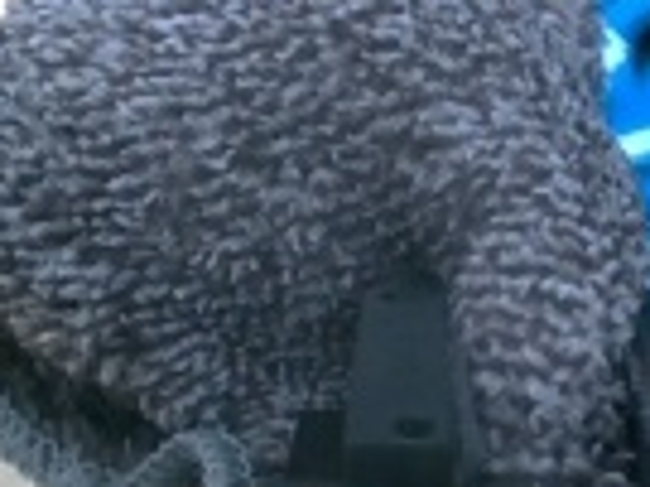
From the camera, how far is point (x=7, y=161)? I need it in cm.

10.1 cm

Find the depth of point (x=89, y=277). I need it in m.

0.100 m

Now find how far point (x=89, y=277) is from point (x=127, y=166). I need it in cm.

1.1 cm

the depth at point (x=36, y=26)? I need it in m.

0.104 m

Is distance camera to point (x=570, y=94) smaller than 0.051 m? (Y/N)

N

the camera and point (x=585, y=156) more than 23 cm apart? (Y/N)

N

